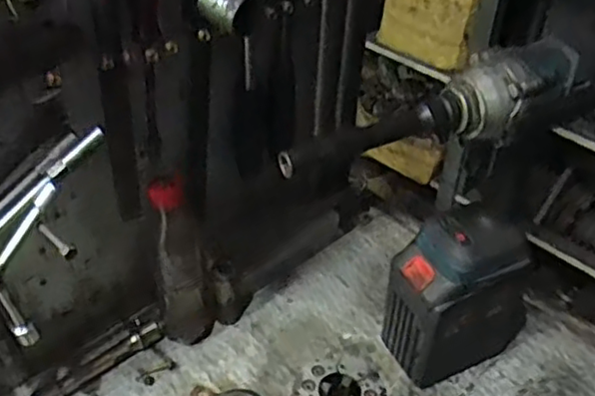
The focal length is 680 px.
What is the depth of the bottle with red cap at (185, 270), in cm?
63.5
